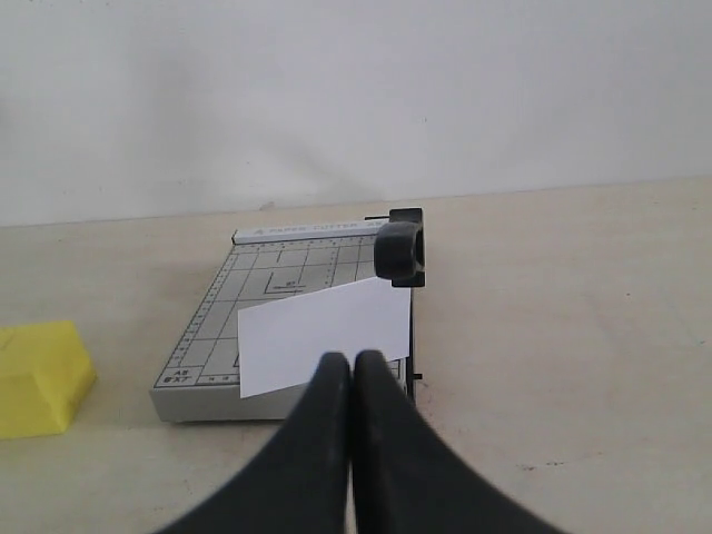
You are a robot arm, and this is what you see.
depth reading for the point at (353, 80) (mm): 626
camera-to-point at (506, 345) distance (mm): 434
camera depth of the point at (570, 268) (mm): 515
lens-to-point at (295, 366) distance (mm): 383
